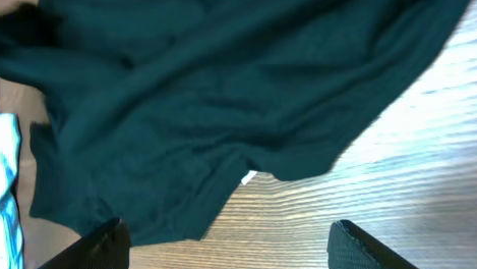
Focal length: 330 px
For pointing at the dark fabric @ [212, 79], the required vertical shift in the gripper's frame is down.
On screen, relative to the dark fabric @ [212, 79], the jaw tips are lower.
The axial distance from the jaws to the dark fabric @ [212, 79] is 0.240 meters.
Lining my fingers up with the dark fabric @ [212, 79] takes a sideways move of 0.017 meters to the left.
